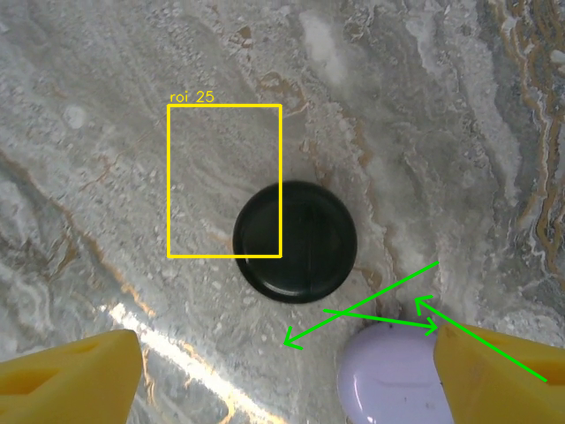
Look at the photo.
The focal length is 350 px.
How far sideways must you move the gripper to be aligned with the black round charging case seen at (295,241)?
0.3 centimetres to the right.
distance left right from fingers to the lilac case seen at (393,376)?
4.1 centimetres to the right.
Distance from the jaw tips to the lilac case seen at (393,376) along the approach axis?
Approx. 2.2 centimetres.
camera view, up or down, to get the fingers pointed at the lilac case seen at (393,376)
Down.
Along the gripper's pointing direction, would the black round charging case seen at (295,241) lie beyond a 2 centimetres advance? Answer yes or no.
Yes.
